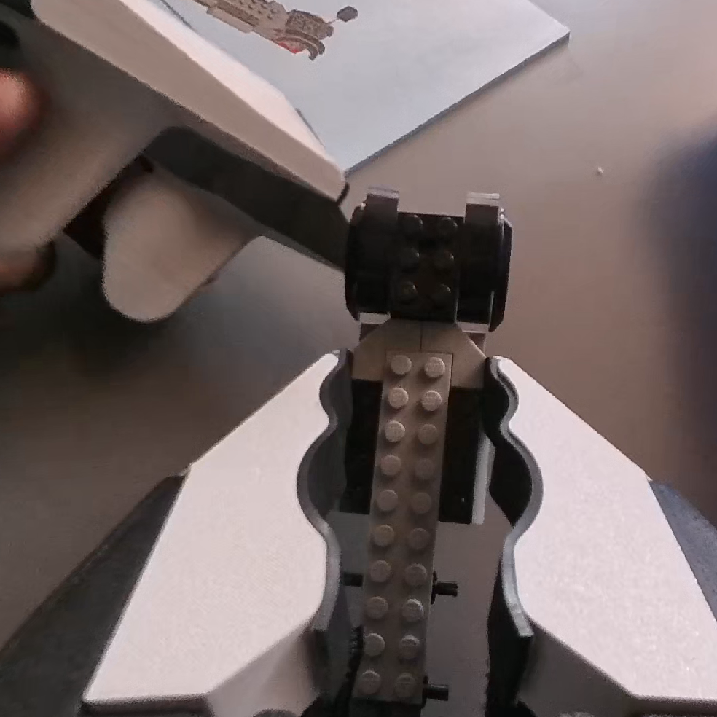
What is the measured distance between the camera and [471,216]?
0.14 m

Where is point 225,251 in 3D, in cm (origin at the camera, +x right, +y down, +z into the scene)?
(-3.8, -3.1, 18.4)

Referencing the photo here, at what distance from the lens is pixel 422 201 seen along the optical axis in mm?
219

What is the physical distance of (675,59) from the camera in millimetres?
241

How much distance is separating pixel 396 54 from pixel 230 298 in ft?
0.42

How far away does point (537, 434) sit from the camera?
101mm

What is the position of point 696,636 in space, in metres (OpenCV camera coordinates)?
(0.041, 0.034, 0.063)

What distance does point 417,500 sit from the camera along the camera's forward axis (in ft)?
0.42

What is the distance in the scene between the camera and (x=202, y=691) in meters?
0.06

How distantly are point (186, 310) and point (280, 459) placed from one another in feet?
0.40

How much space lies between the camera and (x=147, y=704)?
6.2 cm

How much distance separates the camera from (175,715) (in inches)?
2.41

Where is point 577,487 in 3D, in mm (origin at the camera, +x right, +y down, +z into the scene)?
(35, 21, 88)

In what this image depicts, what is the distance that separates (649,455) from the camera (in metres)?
0.17
